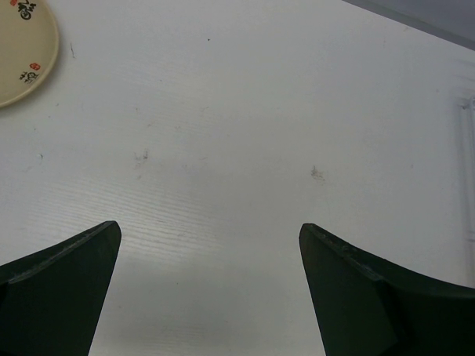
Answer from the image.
Relative to my fingers, the cream plate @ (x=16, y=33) is on my left.
Along the gripper's pointing direction, the cream plate lies ahead of the fingertips by nine inches.
